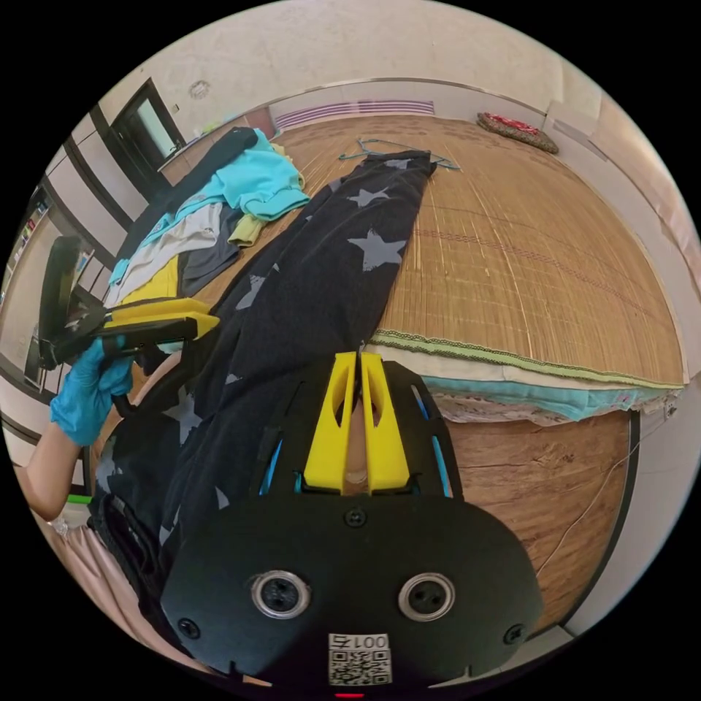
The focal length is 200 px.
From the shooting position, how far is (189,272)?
0.937 ft

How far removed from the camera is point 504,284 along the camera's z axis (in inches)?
8.23

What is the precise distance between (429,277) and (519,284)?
0.130 m

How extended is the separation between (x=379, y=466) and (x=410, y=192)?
40.8cm

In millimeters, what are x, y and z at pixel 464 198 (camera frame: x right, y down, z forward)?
(219, -306, 294)

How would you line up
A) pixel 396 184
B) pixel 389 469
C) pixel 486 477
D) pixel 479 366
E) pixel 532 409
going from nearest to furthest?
pixel 389 469 → pixel 479 366 → pixel 532 409 → pixel 396 184 → pixel 486 477

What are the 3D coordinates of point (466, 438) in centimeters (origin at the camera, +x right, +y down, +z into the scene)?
(40.4, 29.2, 61.9)

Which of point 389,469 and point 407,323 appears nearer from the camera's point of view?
point 389,469

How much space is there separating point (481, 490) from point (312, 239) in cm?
86.2

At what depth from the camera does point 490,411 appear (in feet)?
0.898

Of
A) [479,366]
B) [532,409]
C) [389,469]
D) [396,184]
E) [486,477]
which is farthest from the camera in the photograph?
[486,477]

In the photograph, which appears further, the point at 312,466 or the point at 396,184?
the point at 396,184

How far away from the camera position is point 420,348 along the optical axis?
0.631ft

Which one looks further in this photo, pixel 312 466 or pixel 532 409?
pixel 532 409

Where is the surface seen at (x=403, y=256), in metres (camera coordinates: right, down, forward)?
(0.066, -0.126, 0.241)

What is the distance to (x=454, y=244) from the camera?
243mm

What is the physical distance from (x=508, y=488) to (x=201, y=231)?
45.40 inches

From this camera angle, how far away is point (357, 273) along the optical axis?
0.708ft

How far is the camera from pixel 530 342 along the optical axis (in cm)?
17.8

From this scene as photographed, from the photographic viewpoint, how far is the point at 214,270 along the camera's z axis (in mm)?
289

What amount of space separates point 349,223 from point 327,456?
11.03 inches

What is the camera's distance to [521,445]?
0.562 m

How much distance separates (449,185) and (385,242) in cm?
28.3
